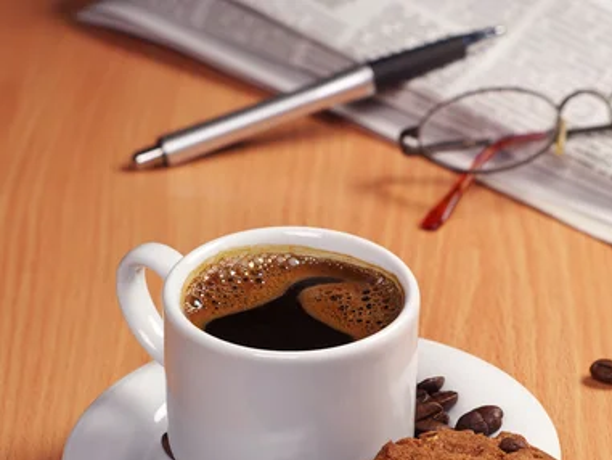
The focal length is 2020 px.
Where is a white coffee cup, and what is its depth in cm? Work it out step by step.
Position in the image: (275, 391)
Edges: (118, 298), (394, 439)
Span in pixels = sqrt((394 - 118)**2 + (439 - 298)**2) = 310 px
Real span ~ 7.8 cm
Distance from the camera = focal length * real span / span in pixels = 2020 * 7.8 / 310 = 50.8 cm
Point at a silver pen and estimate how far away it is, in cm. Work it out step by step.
Position in the image: (309, 102)
Edges: (132, 163), (501, 31)
Span in pixels = sqrt((501 - 132)**2 + (163 - 31)**2) = 392 px
Real span ~ 14.4 cm
Distance from the camera = focal length * real span / span in pixels = 2020 * 14.4 / 392 = 74.2 cm
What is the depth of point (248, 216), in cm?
68.8
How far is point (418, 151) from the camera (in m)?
0.735
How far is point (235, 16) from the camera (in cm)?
78.5
